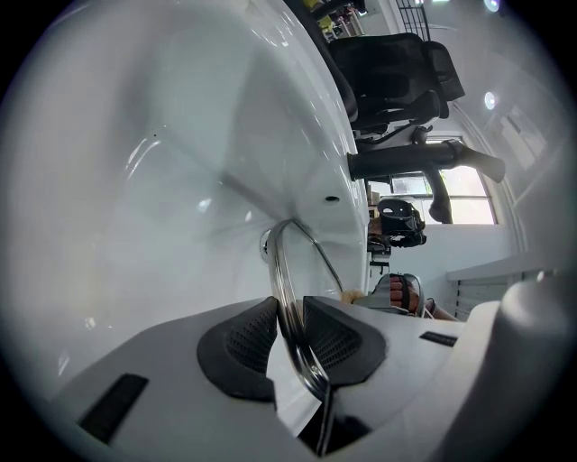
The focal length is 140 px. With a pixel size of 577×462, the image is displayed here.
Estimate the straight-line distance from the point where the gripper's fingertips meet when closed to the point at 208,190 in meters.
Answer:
0.132

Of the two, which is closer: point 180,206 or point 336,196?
point 180,206

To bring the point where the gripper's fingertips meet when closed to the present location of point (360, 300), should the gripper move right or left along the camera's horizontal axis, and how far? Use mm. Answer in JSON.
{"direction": "right", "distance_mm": 139}

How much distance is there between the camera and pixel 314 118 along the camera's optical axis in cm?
9.8

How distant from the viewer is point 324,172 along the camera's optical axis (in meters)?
0.148

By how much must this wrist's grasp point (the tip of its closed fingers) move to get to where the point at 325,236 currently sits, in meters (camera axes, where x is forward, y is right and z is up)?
(0.196, 0.075, 0.037)

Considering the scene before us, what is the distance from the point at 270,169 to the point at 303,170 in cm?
3.7

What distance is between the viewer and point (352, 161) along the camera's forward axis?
0.569ft

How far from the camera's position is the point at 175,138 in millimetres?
89

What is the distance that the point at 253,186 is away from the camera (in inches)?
6.33

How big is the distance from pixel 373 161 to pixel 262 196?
161mm

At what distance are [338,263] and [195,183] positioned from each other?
35.6cm

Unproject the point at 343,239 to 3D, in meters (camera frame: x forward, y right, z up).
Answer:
(0.318, 0.129, -0.024)

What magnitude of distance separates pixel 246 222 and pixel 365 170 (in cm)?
17.9

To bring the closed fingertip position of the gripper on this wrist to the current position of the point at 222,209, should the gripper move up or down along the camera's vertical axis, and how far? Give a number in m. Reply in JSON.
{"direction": "up", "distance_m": 0.075}

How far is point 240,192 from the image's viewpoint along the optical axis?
156mm

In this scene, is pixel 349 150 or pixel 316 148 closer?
pixel 316 148

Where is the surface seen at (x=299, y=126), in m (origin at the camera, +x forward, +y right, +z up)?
(0.102, 0.009, 0.090)

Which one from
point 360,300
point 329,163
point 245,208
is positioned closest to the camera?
point 329,163

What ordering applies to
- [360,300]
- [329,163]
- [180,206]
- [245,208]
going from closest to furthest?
[180,206] < [329,163] < [245,208] < [360,300]

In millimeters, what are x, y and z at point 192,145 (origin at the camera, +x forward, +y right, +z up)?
(101, -93, 80)

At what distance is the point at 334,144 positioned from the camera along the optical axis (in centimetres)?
13.1

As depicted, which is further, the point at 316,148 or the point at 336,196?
the point at 336,196

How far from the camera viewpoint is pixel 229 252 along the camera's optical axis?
0.152 m

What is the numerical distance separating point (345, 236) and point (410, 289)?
0.623 ft

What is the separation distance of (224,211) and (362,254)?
1.192 ft

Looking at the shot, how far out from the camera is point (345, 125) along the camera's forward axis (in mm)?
164
